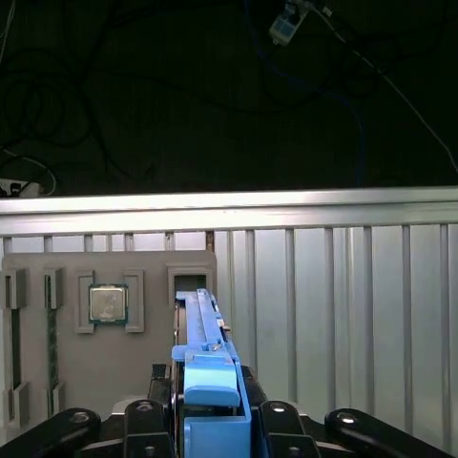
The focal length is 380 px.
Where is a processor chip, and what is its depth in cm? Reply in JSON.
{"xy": [108, 298], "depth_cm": 34.9}
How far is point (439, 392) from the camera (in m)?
0.380
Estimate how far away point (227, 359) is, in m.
0.133
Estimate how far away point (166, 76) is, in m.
1.191
